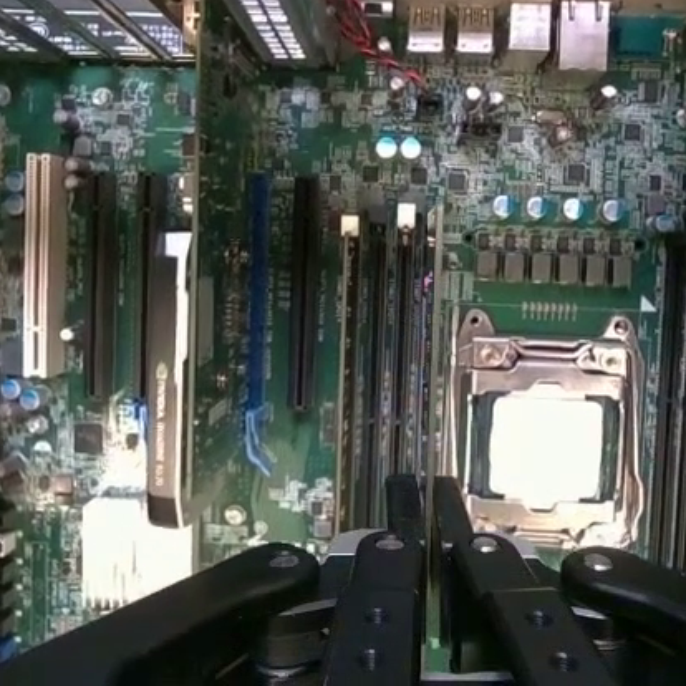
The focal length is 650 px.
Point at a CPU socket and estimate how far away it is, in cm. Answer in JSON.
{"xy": [545, 408], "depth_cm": 25.0}
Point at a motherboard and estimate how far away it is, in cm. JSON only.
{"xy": [272, 292], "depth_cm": 25.9}
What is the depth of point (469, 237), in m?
0.254
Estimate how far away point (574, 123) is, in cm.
25.1
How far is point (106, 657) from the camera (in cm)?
7.5
